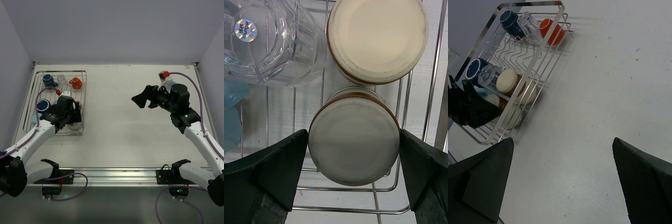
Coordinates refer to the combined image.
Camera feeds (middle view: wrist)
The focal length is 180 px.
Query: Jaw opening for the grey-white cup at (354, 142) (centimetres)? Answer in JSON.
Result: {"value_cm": 6.6}
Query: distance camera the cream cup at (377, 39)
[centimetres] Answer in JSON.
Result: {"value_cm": 11.8}
